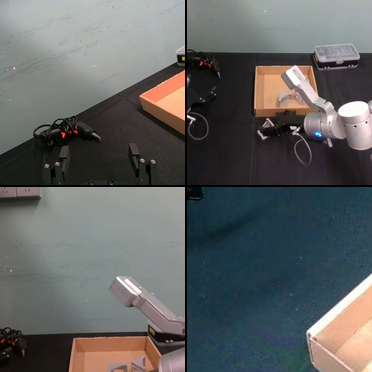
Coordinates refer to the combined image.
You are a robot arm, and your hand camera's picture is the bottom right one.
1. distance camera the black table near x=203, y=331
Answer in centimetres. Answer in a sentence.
The black table near x=203, y=331 lies at roughly 26.7 cm from the camera.
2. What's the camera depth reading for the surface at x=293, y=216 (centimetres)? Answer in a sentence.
The camera's distance to the surface at x=293, y=216 comes out to 34.0 cm.
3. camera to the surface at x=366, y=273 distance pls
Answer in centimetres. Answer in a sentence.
Seen from the camera, the surface at x=366, y=273 lies at a depth of 28.5 cm.
